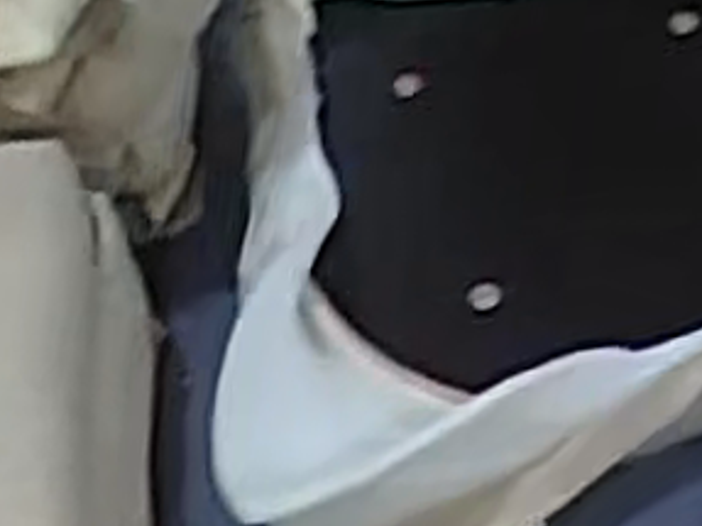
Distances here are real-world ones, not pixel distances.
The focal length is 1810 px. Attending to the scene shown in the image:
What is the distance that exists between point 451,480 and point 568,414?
8.4cm

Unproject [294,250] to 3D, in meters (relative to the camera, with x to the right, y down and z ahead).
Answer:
(-0.038, -0.008, 1.224)

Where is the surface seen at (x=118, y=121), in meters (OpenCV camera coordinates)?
(-0.163, -0.099, 1.273)

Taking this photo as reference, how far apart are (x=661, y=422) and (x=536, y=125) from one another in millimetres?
287

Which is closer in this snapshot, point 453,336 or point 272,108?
point 453,336

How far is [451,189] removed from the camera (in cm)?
128.8

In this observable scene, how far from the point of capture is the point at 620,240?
4.157 feet

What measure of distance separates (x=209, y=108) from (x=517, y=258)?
9.91 inches

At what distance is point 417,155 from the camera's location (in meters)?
1.32

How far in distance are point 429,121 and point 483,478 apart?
1.144ft

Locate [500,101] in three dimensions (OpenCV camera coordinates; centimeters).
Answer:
(11.3, -12.2, 136.6)

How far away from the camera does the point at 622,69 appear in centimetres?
136.3

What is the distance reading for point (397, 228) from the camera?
1.25 metres

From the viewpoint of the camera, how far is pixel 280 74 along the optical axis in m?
1.36

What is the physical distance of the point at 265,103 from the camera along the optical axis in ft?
4.46

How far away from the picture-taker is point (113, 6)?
3.960 feet

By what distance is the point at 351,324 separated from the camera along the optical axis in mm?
1207

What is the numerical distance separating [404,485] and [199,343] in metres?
0.22

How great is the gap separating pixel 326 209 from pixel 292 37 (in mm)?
182
